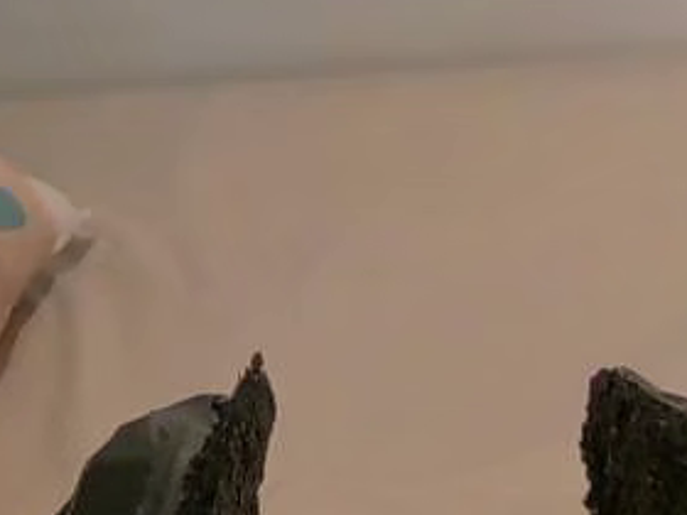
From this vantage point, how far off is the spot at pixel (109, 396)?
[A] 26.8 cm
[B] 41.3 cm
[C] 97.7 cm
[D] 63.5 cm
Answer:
[D] 63.5 cm
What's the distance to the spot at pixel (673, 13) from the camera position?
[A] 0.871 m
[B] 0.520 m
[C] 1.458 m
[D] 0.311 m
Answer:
[A] 0.871 m
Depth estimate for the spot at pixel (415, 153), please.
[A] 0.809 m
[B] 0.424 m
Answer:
[A] 0.809 m
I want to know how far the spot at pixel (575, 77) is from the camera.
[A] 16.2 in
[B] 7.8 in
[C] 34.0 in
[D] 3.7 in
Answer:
[C] 34.0 in
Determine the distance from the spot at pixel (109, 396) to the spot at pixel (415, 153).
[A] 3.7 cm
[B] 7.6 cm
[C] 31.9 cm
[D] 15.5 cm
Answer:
[C] 31.9 cm
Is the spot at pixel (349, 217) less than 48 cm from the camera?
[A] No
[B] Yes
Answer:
[A] No
